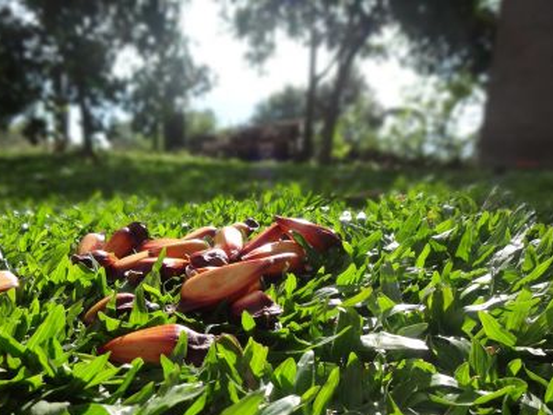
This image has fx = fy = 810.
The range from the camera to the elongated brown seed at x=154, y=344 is 35.2 cm.
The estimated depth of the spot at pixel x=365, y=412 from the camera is 34.9 cm.
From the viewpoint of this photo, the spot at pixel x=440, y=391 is 35.2 cm away.
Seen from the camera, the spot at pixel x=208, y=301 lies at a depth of 35.8 cm.
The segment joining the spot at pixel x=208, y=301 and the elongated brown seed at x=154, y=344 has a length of 3.0 cm.
